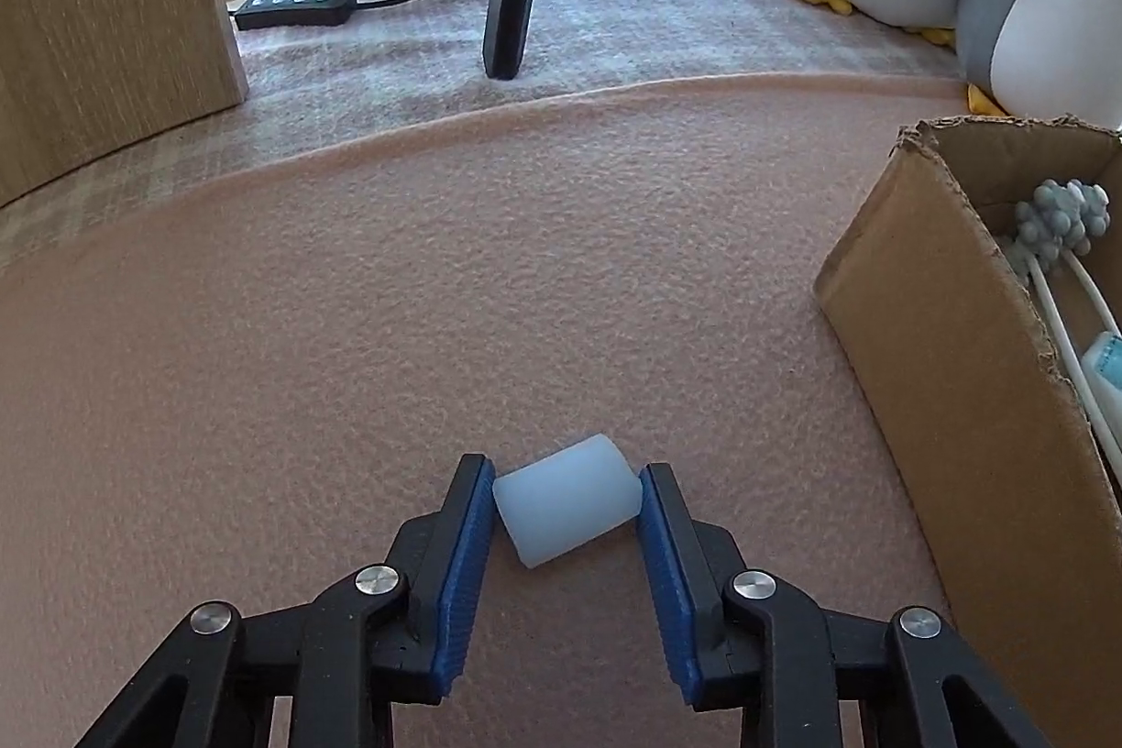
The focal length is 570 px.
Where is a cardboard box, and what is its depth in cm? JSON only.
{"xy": [956, 362], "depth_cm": 10.2}
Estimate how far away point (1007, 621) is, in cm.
8.7
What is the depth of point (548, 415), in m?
0.136
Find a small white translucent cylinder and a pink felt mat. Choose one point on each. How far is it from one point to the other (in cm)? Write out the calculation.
Small white translucent cylinder: at (566, 512), depth ~ 11.4 cm
Pink felt mat: at (289, 344), depth ~ 14.2 cm
Gap in the image plane ~ 8.3 cm
Depth gap = 14.2 - 11.4 = 2.8 cm
Total distance = sqrt(gap in the image plane**2 + depth gap**2) = sqrt(8.3**2 + 2.8**2) = 8.8 cm
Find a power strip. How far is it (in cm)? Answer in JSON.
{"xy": [296, 6], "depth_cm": 22.6}
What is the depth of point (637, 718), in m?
0.100
